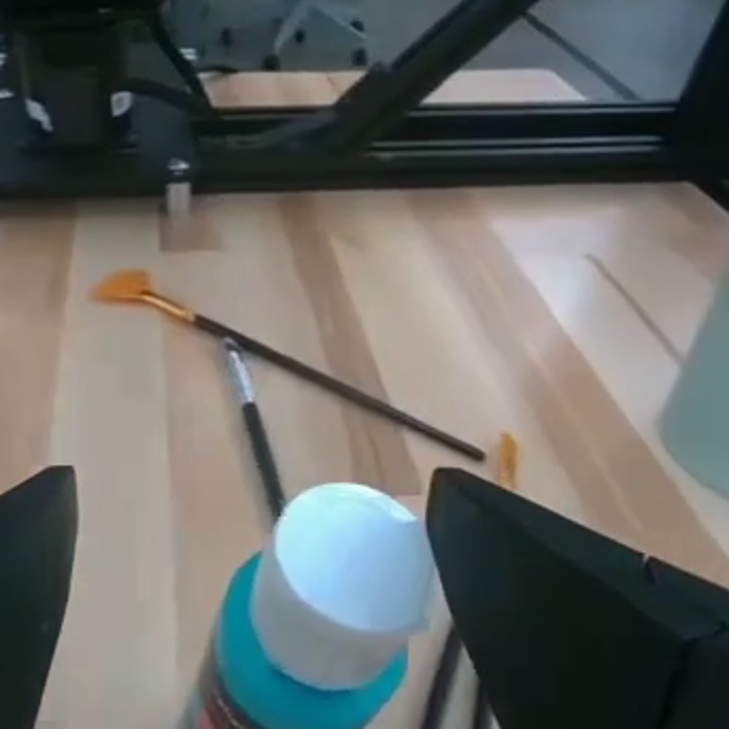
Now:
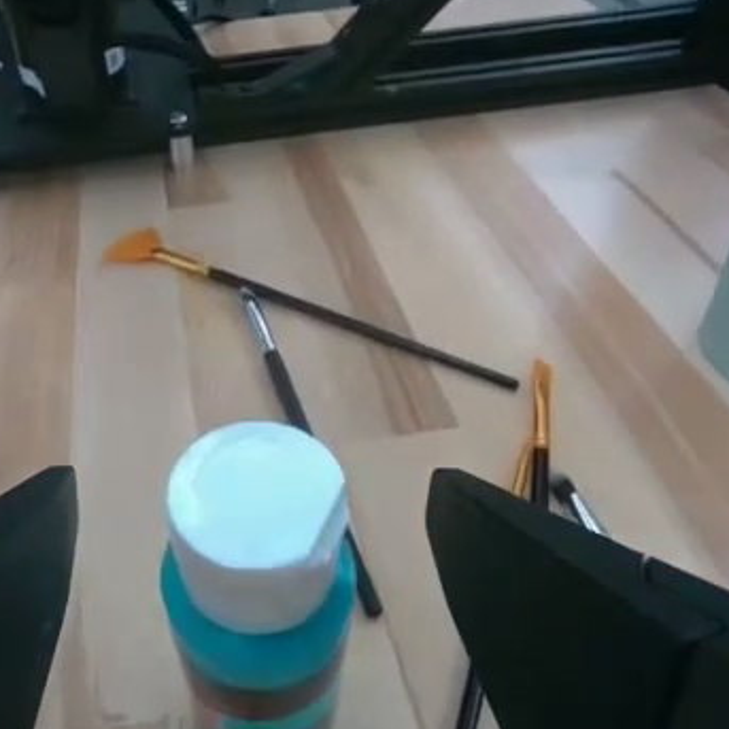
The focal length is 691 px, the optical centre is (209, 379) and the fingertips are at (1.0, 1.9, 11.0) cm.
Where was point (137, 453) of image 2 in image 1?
[111, 489]
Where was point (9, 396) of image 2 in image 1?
out of view
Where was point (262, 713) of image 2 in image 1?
out of view
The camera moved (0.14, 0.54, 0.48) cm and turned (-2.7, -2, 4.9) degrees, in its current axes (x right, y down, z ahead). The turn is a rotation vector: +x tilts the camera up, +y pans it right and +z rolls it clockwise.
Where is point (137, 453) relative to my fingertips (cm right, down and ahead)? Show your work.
Same point in image 1: (111, 489)
Lens distortion: small
With the camera's turn undone = (111, 489) rotated by (2.7, 2, -4.9) degrees = (144, 462)
Disparity in y = 462 − 453 = 9 px, too small to triangulate
Depth ≈ 23.1 cm
Right of the camera = (x − centre x) × depth / focal length = (137 − 209) × 23.1 / 691 = -2.4 cm
Down from the camera = (y − centre y) × depth / focal length = (453 − 379) × 23.1 / 691 = 2.5 cm
Offset = (right, down, depth) − fingertips = (-2.4, 2.5, 23.1) − (1.0, 1.9, 11.0) = (-3.4, 0.6, 12.1) cm
Is that point where the fingertips would close? no
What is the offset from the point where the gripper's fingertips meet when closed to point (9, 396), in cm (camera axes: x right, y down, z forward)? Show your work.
Same point in image 1: out of view, so can't triangulate
Depth ≈ 25.5 cm
Right of the camera = (x − centre x) × depth / focal length = (9 − 209) × 25.5 / 691 = -7.4 cm
Down from the camera = (y − centre y) × depth / focal length = (396 − 379) × 25.5 / 691 = 0.6 cm
Offset = (right, down, depth) − fingertips = (-7.4, 0.6, 25.5) − (1.0, 1.9, 11.0) = (-8.4, -1.3, 14.5) cm
Is that point where the fingertips would close? no
